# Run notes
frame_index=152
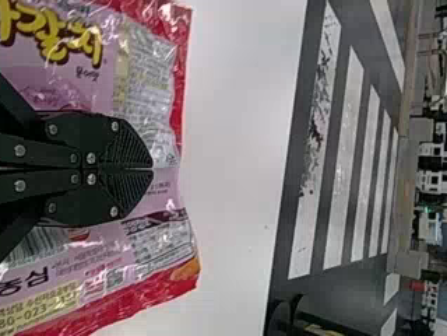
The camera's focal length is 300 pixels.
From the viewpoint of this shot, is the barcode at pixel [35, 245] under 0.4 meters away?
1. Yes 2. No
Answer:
1
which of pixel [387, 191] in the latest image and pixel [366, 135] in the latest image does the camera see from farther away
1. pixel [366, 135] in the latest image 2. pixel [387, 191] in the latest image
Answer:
2
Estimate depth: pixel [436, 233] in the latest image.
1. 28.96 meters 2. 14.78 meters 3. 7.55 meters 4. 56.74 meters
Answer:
3
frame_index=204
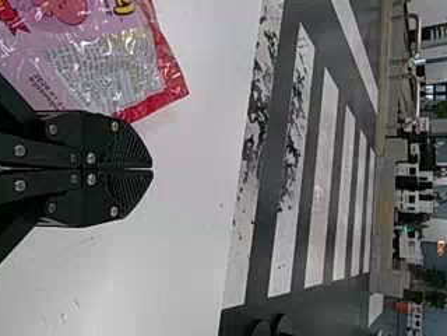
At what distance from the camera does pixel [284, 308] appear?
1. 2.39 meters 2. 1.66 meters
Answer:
1
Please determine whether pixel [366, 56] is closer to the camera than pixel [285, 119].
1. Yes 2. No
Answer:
2
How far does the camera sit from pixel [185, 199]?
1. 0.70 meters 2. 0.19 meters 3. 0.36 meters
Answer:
3
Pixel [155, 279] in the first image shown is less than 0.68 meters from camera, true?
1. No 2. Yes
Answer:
2
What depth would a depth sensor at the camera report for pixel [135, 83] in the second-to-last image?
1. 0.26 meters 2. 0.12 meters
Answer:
1
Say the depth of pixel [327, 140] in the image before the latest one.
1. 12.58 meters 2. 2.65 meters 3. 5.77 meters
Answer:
2
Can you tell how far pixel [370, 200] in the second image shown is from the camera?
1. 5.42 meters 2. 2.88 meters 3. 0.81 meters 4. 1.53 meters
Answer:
1
